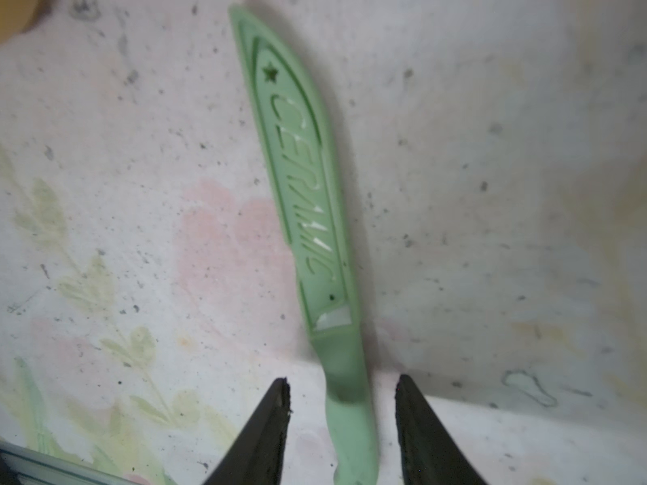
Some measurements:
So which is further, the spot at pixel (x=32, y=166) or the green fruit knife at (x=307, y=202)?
the spot at pixel (x=32, y=166)
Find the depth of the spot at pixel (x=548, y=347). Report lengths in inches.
around 3.0 inches
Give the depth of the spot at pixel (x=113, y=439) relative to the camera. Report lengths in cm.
around 18.8 centimetres
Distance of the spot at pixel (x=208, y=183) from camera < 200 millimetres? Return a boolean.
true
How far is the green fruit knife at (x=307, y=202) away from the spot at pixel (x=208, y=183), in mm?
around 37 millimetres
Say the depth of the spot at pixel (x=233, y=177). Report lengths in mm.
around 86 millimetres
